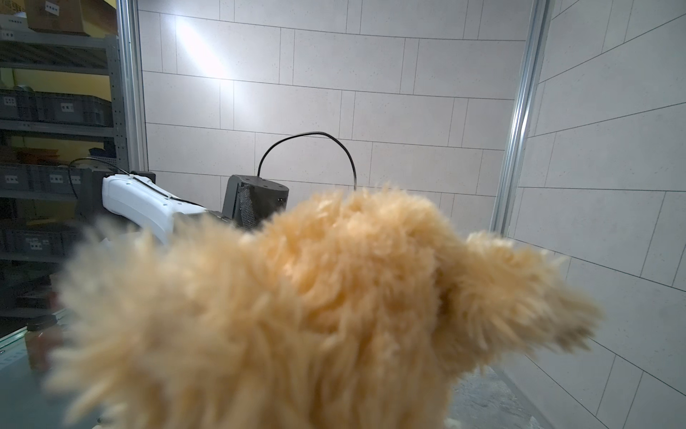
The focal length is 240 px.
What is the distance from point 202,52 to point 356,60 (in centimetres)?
41.5

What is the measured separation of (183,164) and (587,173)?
963 millimetres

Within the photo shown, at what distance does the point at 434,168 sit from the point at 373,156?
0.180 meters

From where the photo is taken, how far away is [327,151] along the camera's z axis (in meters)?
0.694

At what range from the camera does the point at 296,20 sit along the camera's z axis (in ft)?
2.102

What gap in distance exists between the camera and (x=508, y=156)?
66.2cm

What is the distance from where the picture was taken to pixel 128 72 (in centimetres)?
61.9

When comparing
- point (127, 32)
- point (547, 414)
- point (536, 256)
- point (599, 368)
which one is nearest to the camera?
point (536, 256)

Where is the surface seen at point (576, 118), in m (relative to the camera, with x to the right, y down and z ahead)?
(0.524, -0.226, 0.512)

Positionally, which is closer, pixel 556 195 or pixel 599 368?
pixel 599 368

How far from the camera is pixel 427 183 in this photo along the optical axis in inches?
27.69

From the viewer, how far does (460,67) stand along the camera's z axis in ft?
2.126

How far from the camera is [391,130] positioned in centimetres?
68.3

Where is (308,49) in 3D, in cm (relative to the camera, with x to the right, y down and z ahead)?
(-6.1, -46.2, 65.2)

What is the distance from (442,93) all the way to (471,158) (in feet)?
0.620

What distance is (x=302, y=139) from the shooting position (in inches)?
27.08

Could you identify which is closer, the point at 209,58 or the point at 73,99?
the point at 209,58

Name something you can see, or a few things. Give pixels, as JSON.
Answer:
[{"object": "teddy bear", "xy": [297, 315]}]
